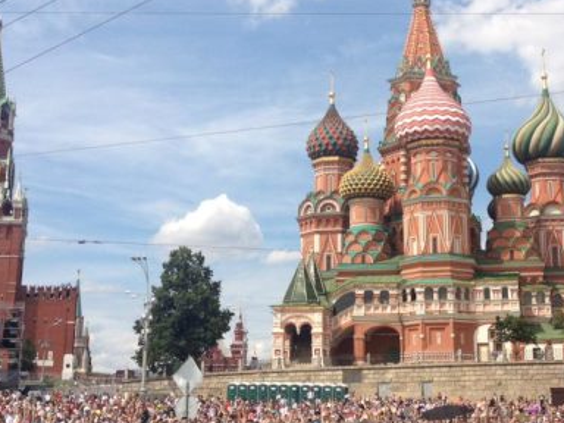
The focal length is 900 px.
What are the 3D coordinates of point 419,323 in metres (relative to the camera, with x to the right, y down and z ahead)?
(7.74, 6.35, 50.27)

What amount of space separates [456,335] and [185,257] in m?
20.4

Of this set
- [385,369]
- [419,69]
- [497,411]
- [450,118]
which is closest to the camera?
[497,411]

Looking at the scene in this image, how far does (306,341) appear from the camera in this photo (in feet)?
183

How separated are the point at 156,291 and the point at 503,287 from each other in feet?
75.1

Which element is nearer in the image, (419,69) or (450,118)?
(450,118)

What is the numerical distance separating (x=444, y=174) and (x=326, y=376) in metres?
14.3

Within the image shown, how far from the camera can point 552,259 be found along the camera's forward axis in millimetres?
56942

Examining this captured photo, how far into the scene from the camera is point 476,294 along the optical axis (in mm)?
51117

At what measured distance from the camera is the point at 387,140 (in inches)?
2488

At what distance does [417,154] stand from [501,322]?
12.1 m

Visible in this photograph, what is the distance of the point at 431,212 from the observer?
51.8 meters

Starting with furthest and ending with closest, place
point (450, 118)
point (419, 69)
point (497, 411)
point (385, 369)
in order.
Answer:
point (419, 69), point (450, 118), point (385, 369), point (497, 411)

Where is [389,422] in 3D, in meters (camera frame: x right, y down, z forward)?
(2.78, 5.43, 23.06)

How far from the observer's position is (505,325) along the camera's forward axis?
46011mm

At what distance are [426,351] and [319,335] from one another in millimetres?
6729

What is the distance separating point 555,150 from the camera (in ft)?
190

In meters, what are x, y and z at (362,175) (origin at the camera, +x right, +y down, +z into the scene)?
(5.26, -2.36, 58.73)

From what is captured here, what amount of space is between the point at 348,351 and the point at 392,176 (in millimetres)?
13599

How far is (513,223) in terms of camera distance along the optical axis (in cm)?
5558

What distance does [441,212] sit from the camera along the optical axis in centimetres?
5163

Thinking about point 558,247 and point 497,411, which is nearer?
point 497,411
